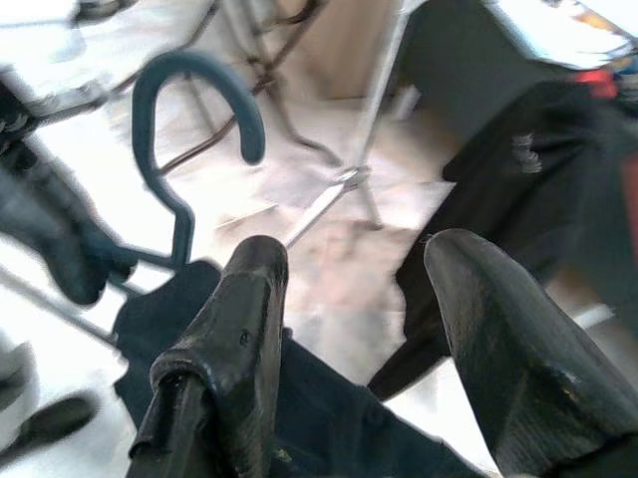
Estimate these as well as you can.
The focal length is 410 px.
farther from camera: the point at (528,381) or the point at (260,228)?
(A) the point at (260,228)
(B) the point at (528,381)
=> A
What's the distance from my viewpoint to the point at (483,337)?
(A) 7.1 centimeters
(B) 12.6 centimeters
=> A
How far off is the point at (344,268) from whoever took this picture?
(A) 77.1 centimeters
(B) 111.1 centimeters
(C) 53.5 centimeters
=> B
Roughly how far is the point at (347,327) from the point at (260,228) in the actual scene?
(A) 36.2 centimeters
(B) 15.8 centimeters
(C) 23.9 centimeters
=> A
